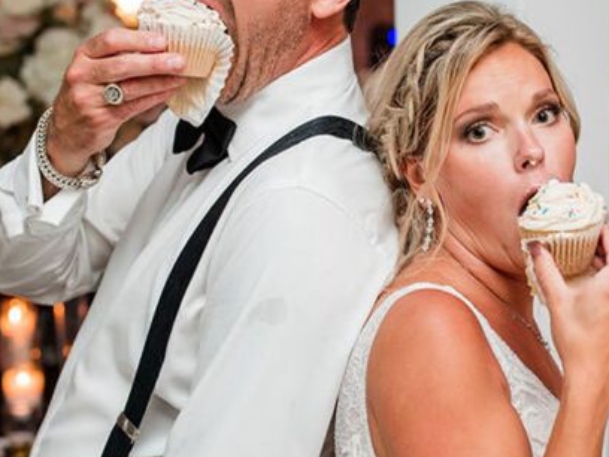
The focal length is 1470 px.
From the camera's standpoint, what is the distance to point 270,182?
5.79 feet

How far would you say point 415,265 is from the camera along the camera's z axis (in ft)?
5.62

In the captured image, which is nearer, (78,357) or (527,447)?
(527,447)

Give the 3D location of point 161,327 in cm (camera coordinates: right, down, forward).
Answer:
(-17, 12, 183)

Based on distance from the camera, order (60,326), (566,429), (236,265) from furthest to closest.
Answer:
(60,326) → (236,265) → (566,429)

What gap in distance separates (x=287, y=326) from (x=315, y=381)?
0.25ft

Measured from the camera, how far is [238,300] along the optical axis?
1704 mm

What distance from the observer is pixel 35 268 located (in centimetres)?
218

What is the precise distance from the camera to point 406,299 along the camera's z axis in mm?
1637

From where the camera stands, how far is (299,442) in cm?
172

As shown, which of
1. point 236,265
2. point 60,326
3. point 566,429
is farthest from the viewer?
point 60,326

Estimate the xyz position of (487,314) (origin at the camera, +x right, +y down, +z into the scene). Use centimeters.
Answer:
(21, 10, 171)

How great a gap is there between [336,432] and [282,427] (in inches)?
2.8

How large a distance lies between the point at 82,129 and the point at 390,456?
59cm

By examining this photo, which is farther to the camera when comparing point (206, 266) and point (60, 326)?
point (60, 326)

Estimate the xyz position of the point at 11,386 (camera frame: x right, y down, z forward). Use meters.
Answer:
(-0.72, 0.39, 3.72)

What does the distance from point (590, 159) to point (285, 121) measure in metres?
0.77

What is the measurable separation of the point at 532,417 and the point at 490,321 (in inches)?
4.8

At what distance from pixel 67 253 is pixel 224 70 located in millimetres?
505

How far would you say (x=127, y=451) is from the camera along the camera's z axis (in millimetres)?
1864

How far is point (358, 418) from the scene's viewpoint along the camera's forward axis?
5.53 ft

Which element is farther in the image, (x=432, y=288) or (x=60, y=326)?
(x=60, y=326)

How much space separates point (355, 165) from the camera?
183 centimetres
